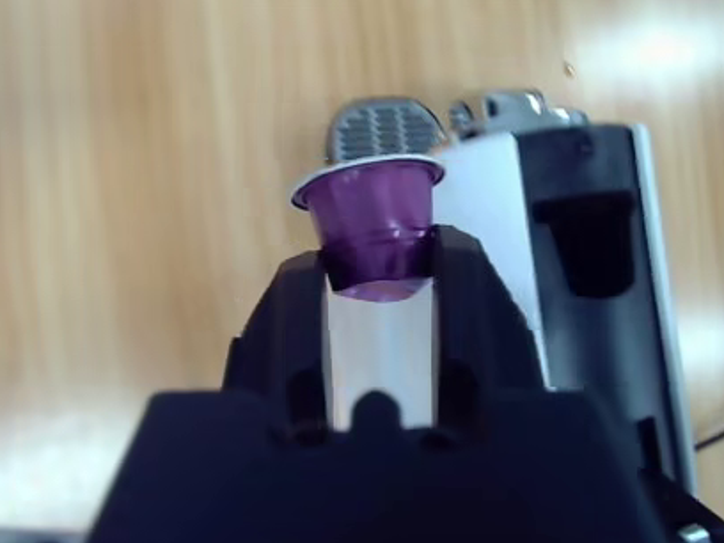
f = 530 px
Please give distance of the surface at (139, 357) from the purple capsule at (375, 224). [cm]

27.4

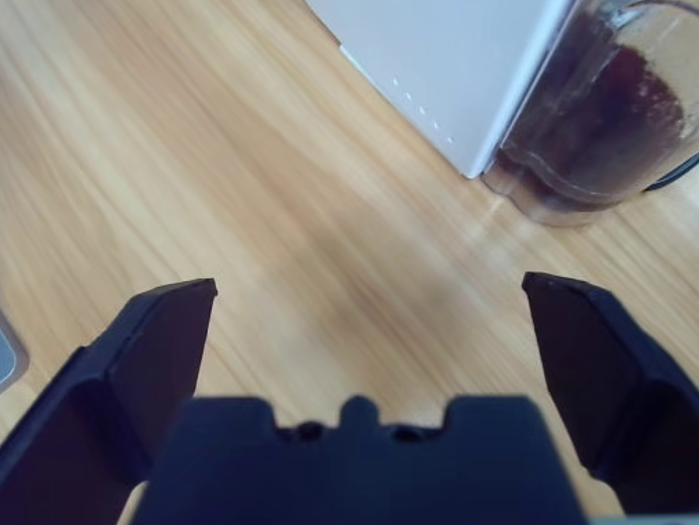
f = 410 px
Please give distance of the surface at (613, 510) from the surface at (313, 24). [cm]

33.6

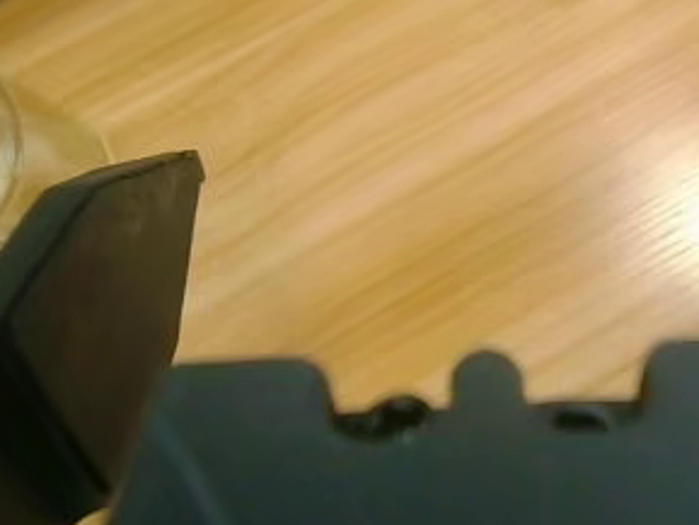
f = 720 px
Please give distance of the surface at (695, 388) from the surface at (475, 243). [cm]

26.0

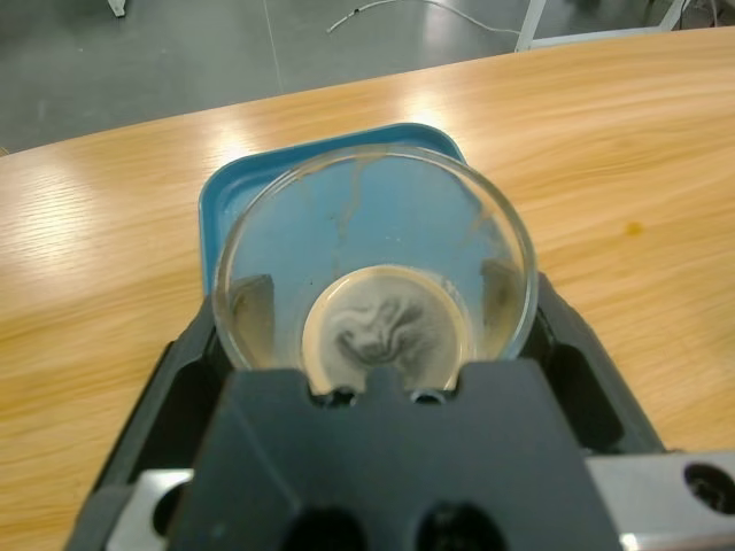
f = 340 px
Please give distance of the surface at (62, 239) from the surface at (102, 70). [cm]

209.9

